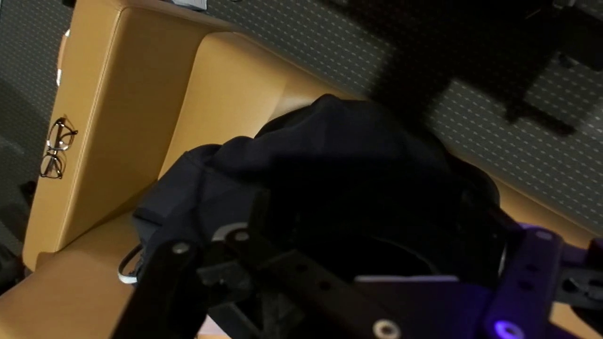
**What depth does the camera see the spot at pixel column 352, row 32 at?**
approx. 116.3 cm

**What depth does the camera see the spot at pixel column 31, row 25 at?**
approx. 155.9 cm

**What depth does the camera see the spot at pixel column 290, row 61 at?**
approx. 89.7 cm

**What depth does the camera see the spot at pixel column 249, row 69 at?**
approx. 84.3 cm

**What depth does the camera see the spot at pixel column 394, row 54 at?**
approx. 114.2 cm

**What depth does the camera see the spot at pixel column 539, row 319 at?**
approx. 7.1 cm

